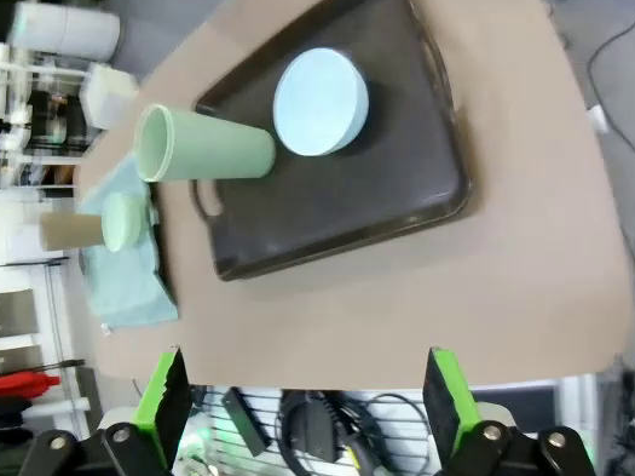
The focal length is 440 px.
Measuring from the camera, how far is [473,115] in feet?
1.265

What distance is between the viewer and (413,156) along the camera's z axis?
431 mm

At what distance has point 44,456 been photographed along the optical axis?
0.078 m

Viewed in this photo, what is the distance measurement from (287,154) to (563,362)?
393 mm

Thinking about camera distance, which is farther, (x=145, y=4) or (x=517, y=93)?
(x=145, y=4)

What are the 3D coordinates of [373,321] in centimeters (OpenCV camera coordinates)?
(6.1, 9.1, 47.4)

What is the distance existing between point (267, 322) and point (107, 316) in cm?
54.6

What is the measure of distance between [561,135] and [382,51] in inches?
8.32

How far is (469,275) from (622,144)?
97.4 cm

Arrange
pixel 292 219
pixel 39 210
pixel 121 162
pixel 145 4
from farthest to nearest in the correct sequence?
1. pixel 39 210
2. pixel 145 4
3. pixel 121 162
4. pixel 292 219

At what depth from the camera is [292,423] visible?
75.6cm

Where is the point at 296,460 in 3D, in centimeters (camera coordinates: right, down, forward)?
(-3.6, 42.2, 76.0)

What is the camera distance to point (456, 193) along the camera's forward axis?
15.75 inches

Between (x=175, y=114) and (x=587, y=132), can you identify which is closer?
(x=587, y=132)

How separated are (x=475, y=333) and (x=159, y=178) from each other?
363mm

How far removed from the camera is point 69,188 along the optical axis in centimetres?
351.9

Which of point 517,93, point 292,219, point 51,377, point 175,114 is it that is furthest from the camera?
point 51,377

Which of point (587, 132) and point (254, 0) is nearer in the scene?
point (587, 132)

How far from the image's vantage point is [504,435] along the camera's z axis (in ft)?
0.302

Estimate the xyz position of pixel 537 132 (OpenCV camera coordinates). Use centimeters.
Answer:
(19.4, -9.3, 34.7)

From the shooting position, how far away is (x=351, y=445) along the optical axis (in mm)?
624

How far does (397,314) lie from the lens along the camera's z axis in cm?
45.4

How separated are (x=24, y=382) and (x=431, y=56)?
13.098 feet
